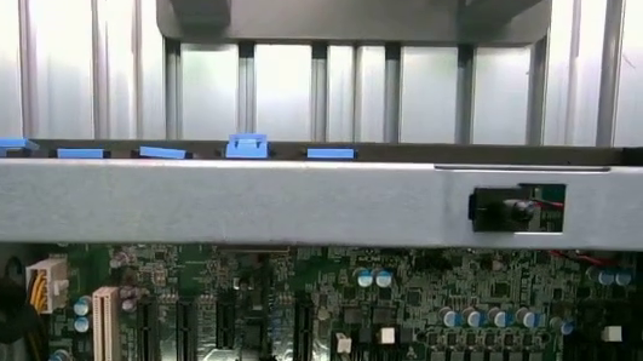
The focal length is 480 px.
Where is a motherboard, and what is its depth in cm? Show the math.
Pixel: (446, 338)
Edges: (50, 339), (560, 360)
Span in pixels = √((560 - 50)² + (360 - 339)²) = 510 px
True span ≈ 27.4 cm
Distance from the camera = focal length × true span / span in pixels = 480 × 27.4 / 510 = 25.8 cm
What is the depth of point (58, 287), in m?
0.234
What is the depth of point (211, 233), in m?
0.095
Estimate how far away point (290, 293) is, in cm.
25.0
